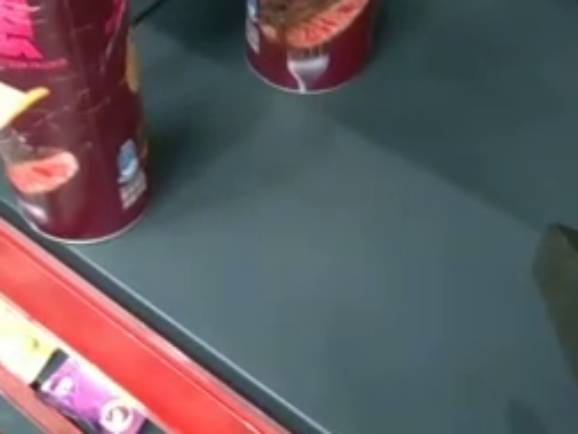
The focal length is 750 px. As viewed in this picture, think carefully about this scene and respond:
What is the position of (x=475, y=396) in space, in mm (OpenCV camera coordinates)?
(73, 71, 305)

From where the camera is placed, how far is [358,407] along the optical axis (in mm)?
299

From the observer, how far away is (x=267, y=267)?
0.336 meters

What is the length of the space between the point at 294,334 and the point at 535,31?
225mm

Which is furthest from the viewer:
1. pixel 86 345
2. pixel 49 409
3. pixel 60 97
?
pixel 49 409

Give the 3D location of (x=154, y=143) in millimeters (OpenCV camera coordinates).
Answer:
(-67, -36, 379)

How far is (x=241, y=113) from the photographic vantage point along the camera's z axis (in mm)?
391

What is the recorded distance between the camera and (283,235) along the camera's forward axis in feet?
1.137

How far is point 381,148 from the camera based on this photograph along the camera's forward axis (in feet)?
1.245

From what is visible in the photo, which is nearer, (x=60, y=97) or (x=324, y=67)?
(x=60, y=97)

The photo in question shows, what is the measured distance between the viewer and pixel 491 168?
374mm

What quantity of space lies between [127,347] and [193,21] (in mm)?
199

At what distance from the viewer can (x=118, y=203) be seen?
32.7 cm

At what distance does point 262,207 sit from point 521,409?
0.458ft

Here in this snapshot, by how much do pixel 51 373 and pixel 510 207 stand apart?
523 millimetres

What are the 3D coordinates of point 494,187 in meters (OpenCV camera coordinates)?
(0.093, -0.013, 0.367)

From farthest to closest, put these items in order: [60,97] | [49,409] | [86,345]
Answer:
[49,409]
[86,345]
[60,97]

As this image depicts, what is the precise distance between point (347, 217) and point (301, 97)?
7.8cm

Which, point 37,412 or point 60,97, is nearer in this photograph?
point 60,97

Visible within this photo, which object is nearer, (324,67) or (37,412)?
(324,67)

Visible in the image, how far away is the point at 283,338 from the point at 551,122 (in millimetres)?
178

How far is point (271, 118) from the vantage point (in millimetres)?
389

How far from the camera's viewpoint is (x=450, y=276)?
0.338m
